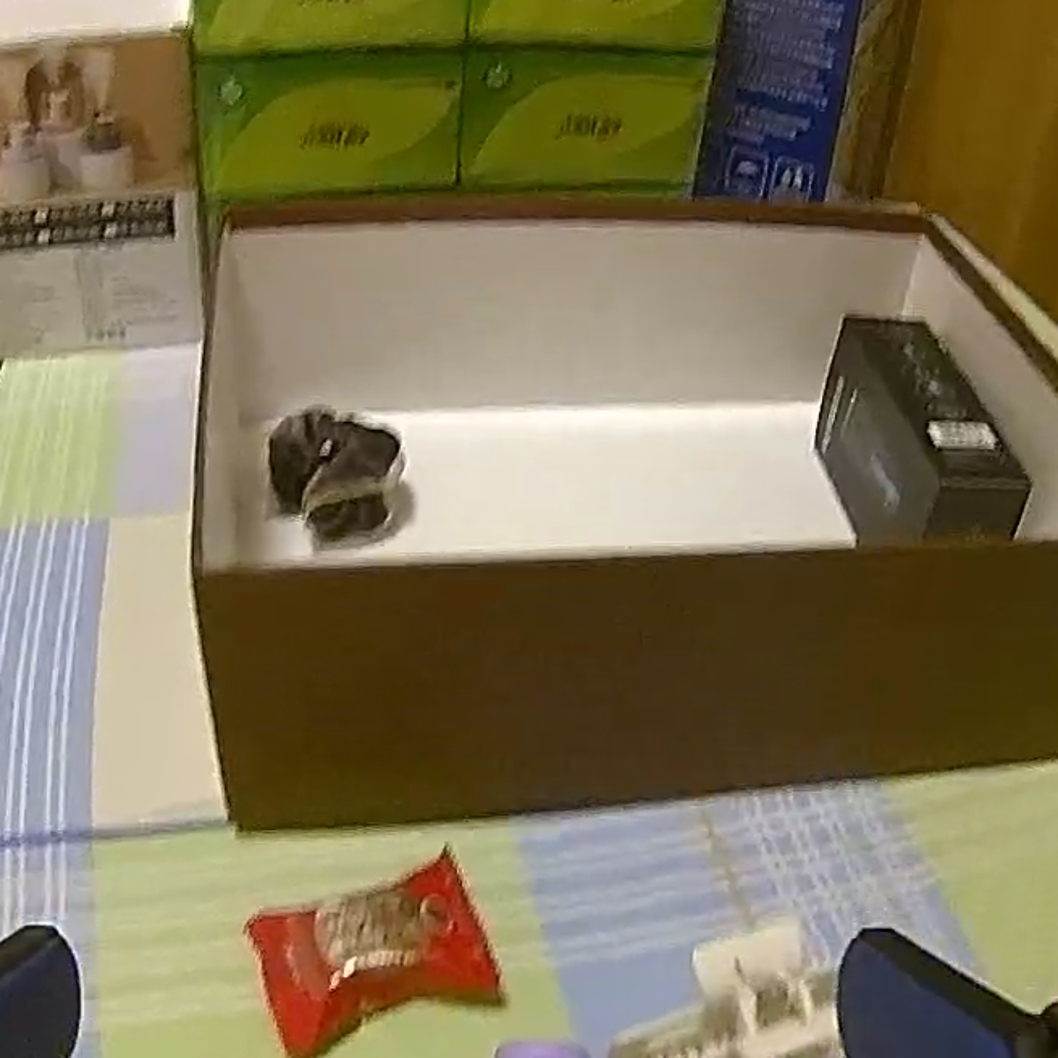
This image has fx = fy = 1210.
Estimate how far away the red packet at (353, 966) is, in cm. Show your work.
Physical size ~ 7.1 cm
Edges: (263, 996), (482, 924)
Size in the image = sqrt((482 - 263)**2 + (996 - 924)**2) = 231 px
Depth = focal length * physical size / size in the image = 1210 * 7.1 / 231 = 37.2 cm
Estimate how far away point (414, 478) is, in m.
0.544
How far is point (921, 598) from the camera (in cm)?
36.3
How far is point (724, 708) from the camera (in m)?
0.390
